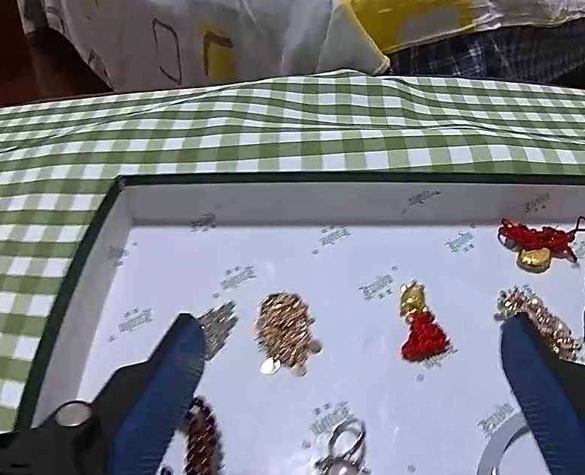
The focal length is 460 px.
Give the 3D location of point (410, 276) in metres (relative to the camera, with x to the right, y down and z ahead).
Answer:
(0.062, 0.021, 0.237)

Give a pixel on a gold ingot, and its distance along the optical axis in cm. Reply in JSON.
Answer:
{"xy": [538, 243], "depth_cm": 23.7}

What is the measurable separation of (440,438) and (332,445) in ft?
0.149

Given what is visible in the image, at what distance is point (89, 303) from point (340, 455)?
0.460ft

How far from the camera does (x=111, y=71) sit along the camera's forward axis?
1054mm

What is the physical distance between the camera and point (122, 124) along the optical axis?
13.77 inches

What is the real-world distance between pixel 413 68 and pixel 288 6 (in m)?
0.164

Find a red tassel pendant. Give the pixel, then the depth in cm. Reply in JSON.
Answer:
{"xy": [423, 333], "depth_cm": 20.4}

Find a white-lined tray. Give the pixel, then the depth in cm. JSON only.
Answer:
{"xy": [377, 190], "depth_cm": 25.1}

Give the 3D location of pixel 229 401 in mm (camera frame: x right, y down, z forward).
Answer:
(-29, 72, 194)

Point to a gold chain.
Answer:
[284, 329]

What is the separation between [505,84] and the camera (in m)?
0.428

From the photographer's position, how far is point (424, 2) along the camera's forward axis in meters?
0.460

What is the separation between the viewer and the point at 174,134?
337mm

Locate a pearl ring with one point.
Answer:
(344, 460)

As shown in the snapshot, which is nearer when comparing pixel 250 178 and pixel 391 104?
pixel 250 178

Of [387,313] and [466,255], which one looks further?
[466,255]

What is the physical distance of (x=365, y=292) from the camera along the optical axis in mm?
232

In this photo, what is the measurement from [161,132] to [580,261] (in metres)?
0.306

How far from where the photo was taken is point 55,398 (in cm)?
17.8

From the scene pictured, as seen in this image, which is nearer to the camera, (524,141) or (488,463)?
(488,463)

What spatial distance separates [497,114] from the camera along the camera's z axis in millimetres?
390
